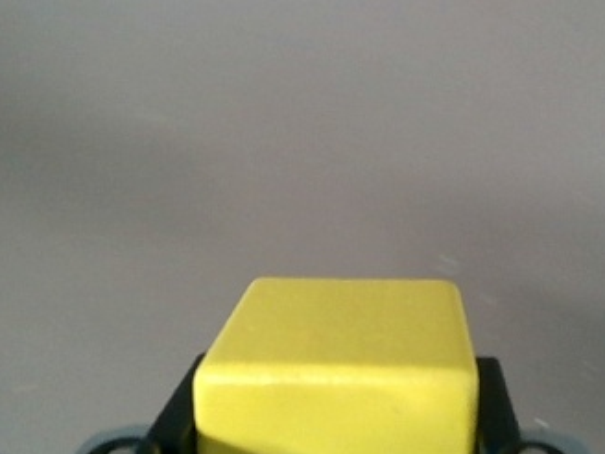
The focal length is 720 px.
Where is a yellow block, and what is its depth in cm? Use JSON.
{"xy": [334, 386], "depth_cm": 12.4}
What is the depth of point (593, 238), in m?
0.36
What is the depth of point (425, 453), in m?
0.12
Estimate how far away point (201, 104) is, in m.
0.36
